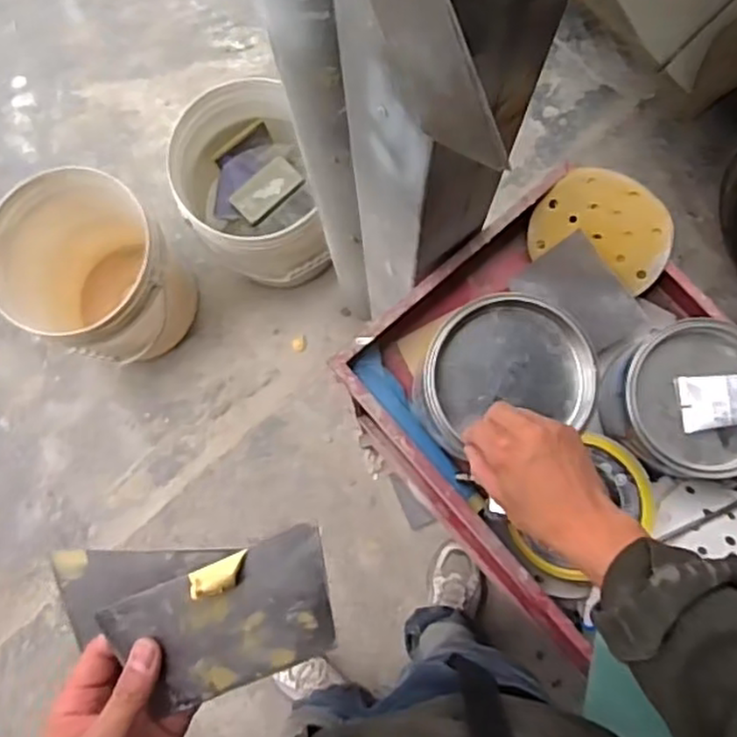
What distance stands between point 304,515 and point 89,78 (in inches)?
45.10

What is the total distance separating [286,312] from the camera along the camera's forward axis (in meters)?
1.50

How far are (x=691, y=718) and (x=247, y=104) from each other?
47.84 inches

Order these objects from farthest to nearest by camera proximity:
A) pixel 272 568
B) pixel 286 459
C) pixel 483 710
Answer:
pixel 286 459 > pixel 483 710 > pixel 272 568

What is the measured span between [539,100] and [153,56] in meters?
0.90

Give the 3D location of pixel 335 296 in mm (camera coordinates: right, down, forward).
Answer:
(-72, -157, 1504)

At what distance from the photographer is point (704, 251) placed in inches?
56.27

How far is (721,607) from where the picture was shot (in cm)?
42.7

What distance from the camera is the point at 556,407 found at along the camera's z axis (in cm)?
63.2

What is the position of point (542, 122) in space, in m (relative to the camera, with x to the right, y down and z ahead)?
(0.376, -0.534, 1.502)

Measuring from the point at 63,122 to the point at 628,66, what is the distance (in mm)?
1321

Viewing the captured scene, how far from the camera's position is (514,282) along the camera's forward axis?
765 mm

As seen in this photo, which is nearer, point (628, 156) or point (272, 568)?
point (272, 568)

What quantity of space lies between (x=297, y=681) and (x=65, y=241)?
38.14 inches

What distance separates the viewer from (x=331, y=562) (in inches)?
54.52

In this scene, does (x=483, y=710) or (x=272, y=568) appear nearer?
(x=272, y=568)

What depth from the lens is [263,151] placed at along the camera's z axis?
1422mm

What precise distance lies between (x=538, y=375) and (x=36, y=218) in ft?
3.51

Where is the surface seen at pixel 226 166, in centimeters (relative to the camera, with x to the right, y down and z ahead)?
(-27.3, -38.7, 132.1)

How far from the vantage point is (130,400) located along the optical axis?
1513 mm

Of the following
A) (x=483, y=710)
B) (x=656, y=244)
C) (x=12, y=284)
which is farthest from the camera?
(x=12, y=284)

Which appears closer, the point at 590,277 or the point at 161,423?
the point at 590,277

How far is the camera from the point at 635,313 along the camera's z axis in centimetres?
73.2
